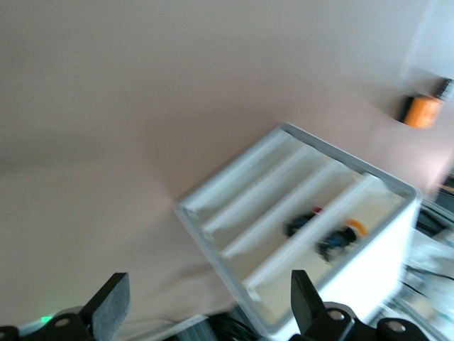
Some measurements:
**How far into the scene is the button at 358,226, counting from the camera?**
43.0 cm

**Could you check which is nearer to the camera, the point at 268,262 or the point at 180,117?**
the point at 268,262

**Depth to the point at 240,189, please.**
54.8 cm

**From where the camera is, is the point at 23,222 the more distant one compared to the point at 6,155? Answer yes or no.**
yes

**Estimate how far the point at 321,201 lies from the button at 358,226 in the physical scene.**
7.3 cm

